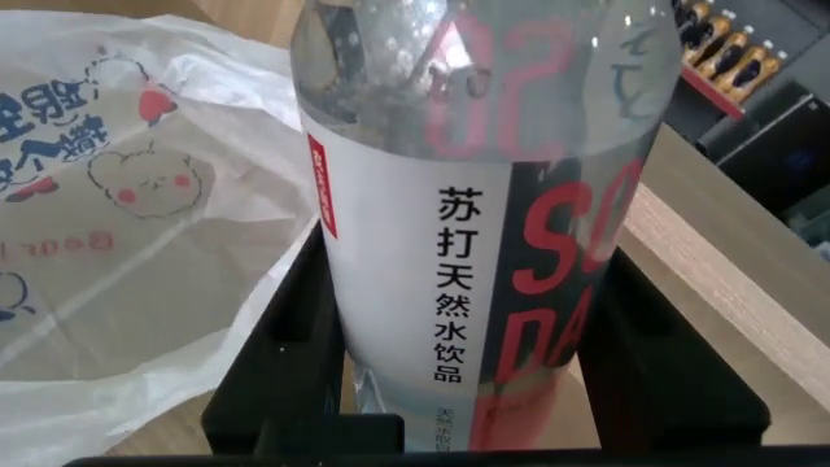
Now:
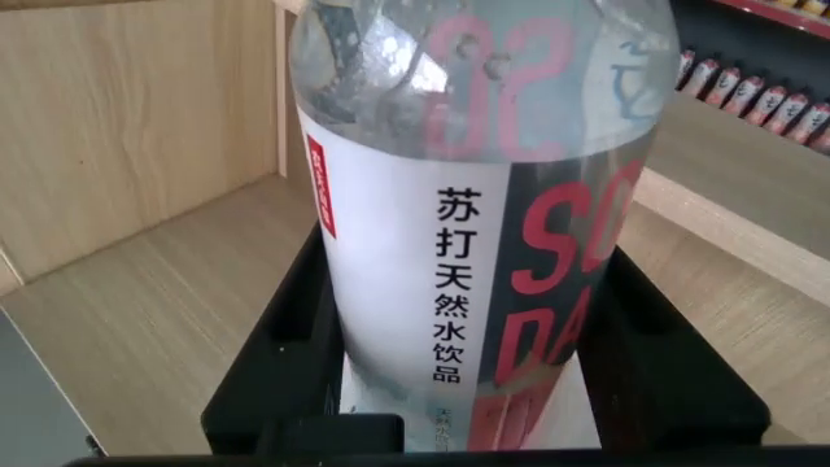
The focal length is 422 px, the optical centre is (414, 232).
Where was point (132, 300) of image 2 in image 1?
out of view
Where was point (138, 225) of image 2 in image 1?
out of view
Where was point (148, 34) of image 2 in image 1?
out of view
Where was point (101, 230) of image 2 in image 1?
out of view
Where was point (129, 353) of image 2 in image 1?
out of view
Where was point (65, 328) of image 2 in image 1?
out of view
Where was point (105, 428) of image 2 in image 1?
out of view
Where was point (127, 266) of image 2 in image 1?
out of view
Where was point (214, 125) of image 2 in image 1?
out of view
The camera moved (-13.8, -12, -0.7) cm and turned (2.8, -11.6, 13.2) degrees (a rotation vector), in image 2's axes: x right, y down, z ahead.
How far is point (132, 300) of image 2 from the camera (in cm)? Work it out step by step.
Match in image 1: out of view, so can't triangulate
Depth ≈ 40.9 cm
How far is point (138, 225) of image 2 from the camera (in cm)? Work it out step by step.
Match in image 1: out of view, so can't triangulate
Depth ≈ 47.6 cm
